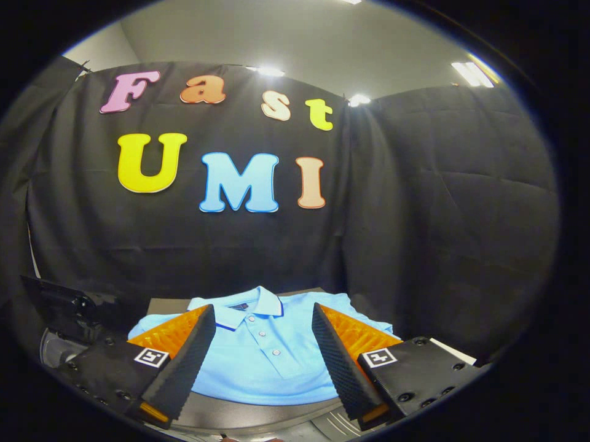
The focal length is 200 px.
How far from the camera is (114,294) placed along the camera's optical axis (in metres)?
0.567

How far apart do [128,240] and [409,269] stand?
1.246 m

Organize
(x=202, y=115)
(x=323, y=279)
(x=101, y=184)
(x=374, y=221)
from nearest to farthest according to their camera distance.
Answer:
(x=101, y=184), (x=202, y=115), (x=374, y=221), (x=323, y=279)

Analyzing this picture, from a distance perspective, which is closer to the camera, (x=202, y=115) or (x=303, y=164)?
(x=202, y=115)

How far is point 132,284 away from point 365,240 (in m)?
1.157

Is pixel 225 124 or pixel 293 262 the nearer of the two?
pixel 225 124

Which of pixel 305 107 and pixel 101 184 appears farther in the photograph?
pixel 305 107

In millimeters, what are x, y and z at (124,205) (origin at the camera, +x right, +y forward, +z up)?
(-701, 614, 84)

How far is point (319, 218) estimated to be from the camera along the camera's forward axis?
1.078 meters

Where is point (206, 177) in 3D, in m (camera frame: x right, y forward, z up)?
(-0.378, 0.800, 0.226)

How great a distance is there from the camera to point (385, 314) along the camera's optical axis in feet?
2.720

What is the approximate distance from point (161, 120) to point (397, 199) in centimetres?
120.2

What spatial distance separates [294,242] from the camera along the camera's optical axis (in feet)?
3.327

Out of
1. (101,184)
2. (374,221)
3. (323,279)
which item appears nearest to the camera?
(101,184)

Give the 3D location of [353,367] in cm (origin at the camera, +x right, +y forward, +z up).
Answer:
(2.8, 6.1, -7.1)

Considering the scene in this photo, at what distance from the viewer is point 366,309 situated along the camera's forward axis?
908mm

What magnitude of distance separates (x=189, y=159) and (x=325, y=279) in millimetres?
1017

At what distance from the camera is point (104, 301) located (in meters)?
0.527

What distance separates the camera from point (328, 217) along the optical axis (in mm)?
1104

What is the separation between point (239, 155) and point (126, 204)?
1.871ft

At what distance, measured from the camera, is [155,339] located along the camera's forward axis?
0.223 ft

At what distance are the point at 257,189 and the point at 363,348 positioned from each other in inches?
35.00

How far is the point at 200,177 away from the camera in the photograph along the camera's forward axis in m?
0.786
